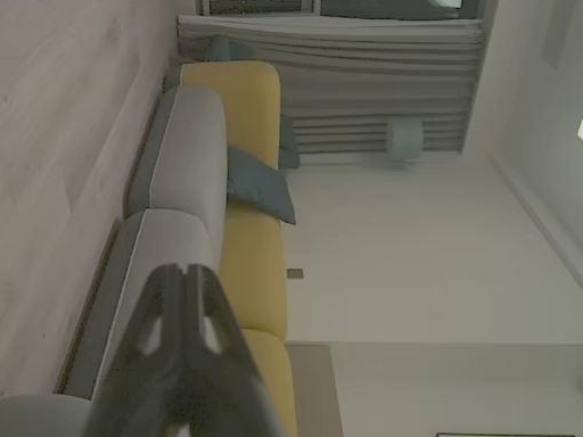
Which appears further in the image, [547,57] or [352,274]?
[547,57]

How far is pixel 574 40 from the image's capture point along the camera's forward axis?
4.073 meters

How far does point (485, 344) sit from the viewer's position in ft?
10.074

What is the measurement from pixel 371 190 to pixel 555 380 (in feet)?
5.514

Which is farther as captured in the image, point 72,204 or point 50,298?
point 72,204

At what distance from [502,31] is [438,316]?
7.674 feet

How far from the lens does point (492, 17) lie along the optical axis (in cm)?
424.6

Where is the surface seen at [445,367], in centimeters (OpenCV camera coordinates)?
(80.5, 79.2, 314.1)

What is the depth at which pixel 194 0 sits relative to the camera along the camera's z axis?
12.874 ft

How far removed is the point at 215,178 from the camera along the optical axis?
95.60 inches

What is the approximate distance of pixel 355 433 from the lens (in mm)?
2889

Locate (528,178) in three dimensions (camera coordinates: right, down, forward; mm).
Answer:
(1764, -310, 4530)

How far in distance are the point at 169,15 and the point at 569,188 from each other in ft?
9.546

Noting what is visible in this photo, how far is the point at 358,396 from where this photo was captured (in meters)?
3.074

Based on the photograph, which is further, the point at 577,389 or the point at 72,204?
the point at 577,389

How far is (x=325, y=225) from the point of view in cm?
378.0

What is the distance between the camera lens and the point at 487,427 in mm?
3040

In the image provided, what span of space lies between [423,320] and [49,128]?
234.3 cm

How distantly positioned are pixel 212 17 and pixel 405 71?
1507mm

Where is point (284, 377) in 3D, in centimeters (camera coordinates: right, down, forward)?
(-3.7, 63.8, 226.9)

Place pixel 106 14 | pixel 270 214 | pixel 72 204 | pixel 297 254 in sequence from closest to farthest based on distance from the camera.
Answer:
pixel 72 204 < pixel 106 14 < pixel 270 214 < pixel 297 254

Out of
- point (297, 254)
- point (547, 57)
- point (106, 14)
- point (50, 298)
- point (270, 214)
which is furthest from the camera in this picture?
point (547, 57)

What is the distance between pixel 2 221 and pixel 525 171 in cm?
422.8
